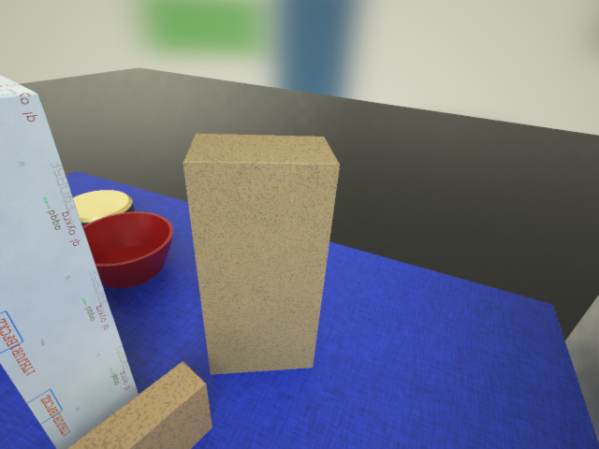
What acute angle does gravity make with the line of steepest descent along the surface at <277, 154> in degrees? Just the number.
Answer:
90
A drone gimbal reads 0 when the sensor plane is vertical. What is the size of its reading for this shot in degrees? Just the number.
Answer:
32
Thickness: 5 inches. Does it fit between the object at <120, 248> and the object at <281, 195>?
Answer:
No
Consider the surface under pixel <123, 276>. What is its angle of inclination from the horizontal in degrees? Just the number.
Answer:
70
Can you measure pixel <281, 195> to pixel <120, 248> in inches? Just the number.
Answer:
12
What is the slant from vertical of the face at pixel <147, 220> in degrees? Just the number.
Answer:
15
